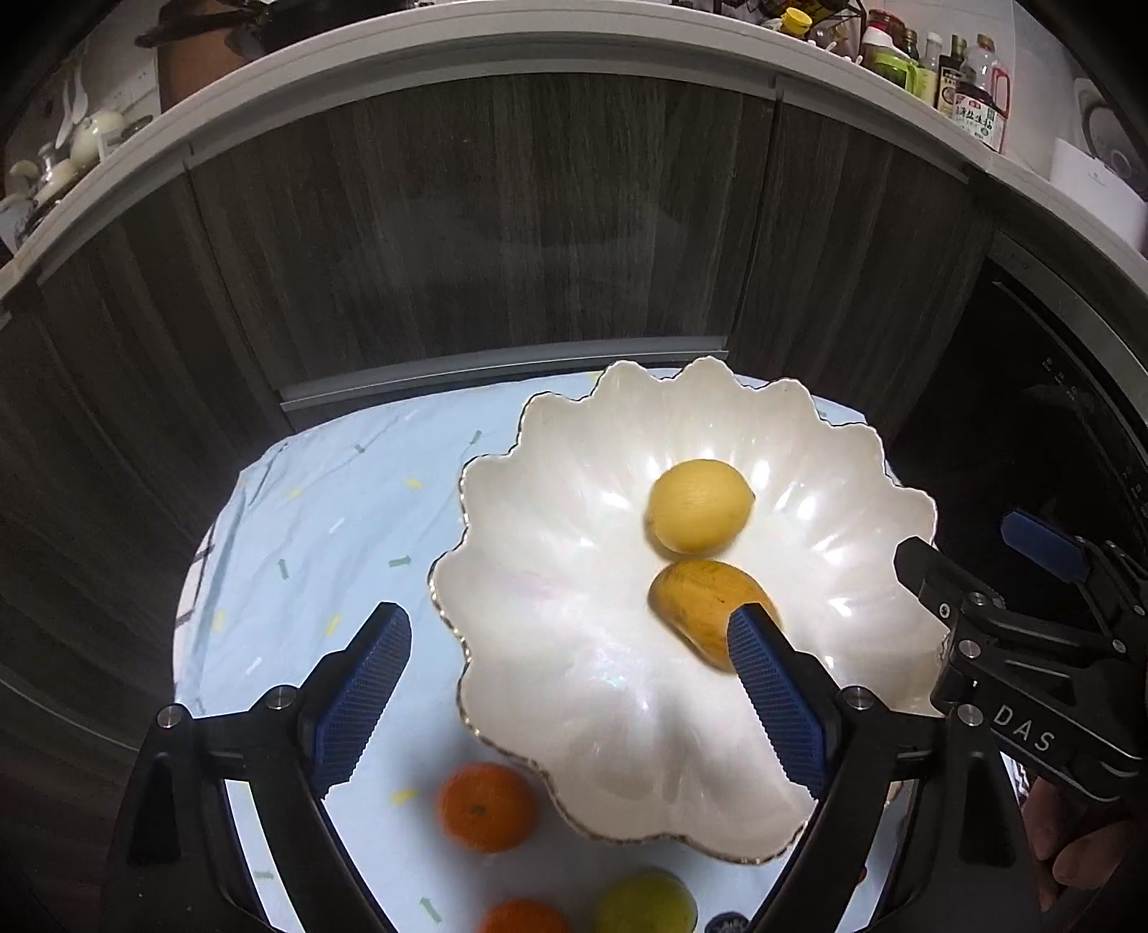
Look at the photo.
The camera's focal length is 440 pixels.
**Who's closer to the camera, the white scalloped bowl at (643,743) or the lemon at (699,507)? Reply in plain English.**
The white scalloped bowl.

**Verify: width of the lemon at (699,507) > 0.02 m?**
yep

